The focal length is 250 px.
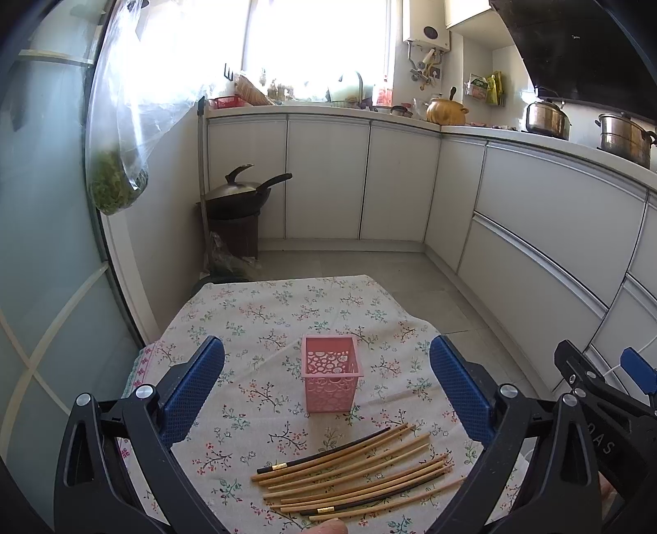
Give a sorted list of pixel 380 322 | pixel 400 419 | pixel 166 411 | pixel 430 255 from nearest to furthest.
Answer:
pixel 166 411 < pixel 400 419 < pixel 380 322 < pixel 430 255

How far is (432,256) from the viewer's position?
1.384m

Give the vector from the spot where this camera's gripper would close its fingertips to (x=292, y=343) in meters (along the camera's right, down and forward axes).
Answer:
(-0.067, 0.104, 0.326)

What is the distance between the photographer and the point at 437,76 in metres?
1.356

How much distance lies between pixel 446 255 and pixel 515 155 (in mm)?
640

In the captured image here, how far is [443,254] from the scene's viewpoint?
123.0 cm

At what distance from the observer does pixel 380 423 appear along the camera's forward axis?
323 millimetres

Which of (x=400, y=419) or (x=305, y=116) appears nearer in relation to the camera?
(x=400, y=419)

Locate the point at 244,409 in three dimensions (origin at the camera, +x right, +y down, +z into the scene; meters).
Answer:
(-0.129, 0.214, 0.327)

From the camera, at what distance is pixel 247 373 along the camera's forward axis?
0.388 meters

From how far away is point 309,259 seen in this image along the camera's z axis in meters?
1.322

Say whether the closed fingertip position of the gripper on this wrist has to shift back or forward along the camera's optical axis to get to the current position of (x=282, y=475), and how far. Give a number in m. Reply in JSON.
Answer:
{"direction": "forward", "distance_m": 0.110}

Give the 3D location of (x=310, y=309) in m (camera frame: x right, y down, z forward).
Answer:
(-0.040, 0.088, 0.550)

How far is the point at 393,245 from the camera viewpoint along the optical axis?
143.8 centimetres

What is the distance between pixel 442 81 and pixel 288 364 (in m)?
2.067

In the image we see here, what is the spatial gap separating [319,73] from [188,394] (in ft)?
6.321

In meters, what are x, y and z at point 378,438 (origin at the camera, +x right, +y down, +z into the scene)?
(0.071, 0.241, 0.297)

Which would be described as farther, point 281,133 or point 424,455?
point 281,133

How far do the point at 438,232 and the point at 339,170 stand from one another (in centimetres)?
61.7

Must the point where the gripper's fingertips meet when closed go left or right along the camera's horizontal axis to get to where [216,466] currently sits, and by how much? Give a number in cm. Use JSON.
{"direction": "left", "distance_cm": 14.9}

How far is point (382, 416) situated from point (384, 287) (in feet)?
2.758

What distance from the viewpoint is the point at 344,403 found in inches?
12.83

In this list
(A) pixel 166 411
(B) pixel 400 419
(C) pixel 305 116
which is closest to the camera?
(A) pixel 166 411

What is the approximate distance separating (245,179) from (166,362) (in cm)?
98.6

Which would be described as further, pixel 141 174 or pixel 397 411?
pixel 397 411

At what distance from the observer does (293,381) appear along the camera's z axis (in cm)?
38.6

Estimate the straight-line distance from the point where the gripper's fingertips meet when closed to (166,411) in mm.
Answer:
89
